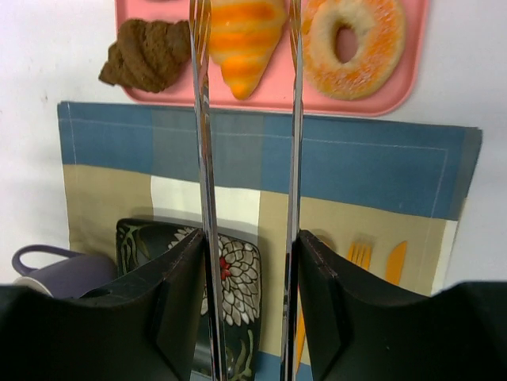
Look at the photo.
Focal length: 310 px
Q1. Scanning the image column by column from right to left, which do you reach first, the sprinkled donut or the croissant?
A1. the sprinkled donut

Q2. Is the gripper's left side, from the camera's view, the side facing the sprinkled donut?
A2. no

